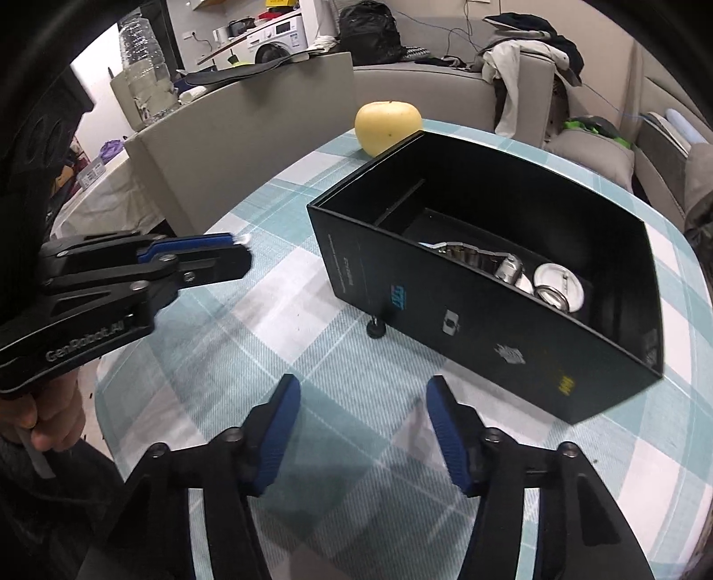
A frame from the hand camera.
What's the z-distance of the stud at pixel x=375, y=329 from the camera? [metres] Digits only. 0.15
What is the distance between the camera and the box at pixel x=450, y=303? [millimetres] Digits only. 110
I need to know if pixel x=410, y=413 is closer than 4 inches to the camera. Nope
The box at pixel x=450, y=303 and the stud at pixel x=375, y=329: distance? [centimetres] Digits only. 6
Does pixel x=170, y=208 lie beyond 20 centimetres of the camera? Yep
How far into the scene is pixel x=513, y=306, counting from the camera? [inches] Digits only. 3
